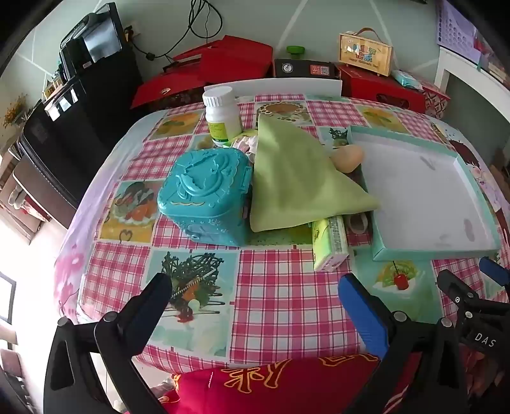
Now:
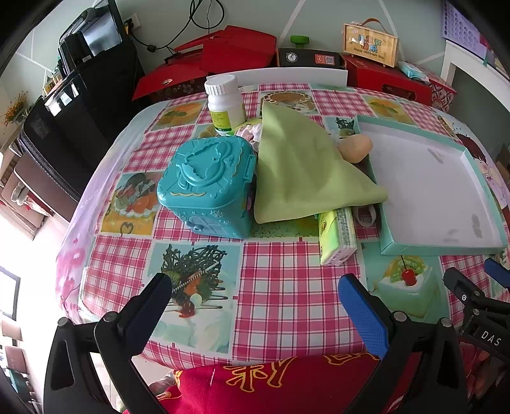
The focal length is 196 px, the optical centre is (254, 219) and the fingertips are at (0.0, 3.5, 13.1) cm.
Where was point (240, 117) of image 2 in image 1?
[237, 128]
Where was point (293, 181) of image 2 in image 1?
[288, 191]
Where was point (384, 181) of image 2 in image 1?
[375, 189]
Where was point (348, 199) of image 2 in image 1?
[341, 208]
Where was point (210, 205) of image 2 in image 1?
[208, 214]
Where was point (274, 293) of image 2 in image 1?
[269, 298]
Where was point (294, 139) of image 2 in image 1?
[288, 150]
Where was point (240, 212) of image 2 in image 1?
[236, 221]
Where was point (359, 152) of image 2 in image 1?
[351, 162]
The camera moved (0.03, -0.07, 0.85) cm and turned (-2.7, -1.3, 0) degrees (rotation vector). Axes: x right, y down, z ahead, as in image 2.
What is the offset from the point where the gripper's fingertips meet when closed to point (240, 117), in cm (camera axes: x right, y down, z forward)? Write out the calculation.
Same point in image 1: (237, 128)
Lens distortion: too large to triangulate
Depth by eye: about 28.6 cm
Right of the camera: about -2.2 cm
Down from the camera: about -16.3 cm
From the fingertips = (right, down, depth) - fingertips = (-2.2, -16.3, 28.6) - (0.0, 3.5, 13.1) = (-2.2, -19.8, 15.5) cm
Between the fingers? no
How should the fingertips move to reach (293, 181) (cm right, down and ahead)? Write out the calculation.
Same point in image 1: (288, 191)
Lens distortion: small
Without the rotation = (288, 191) rotated by (2.7, 1.3, 0) degrees = (293, 181)
Disparity in x = 293 - 293 = 0 px, too small to triangulate
Depth by eye: about 16.2 cm
Right of the camera: about 3.4 cm
Down from the camera: about -3.2 cm
From the fingertips = (right, down, depth) - fingertips = (3.4, -3.2, 16.2) - (0.0, 3.5, 13.1) = (3.4, -6.7, 3.1) cm
Between the fingers? no
